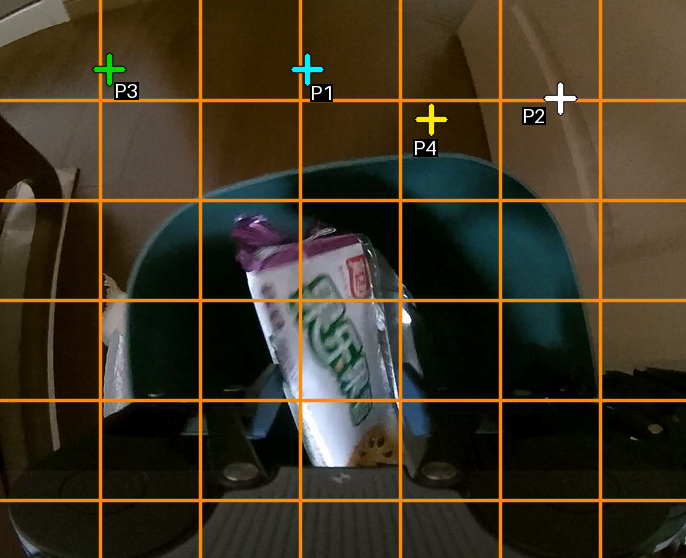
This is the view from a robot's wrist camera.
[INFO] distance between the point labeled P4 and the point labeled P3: 65.2 centimetres
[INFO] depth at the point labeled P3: 45.2 centimetres
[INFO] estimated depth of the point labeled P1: 53.6 centimetres
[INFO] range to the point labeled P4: 57.5 centimetres
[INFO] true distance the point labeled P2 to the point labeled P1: 44.2 centimetres
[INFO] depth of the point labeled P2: 40.0 centimetres
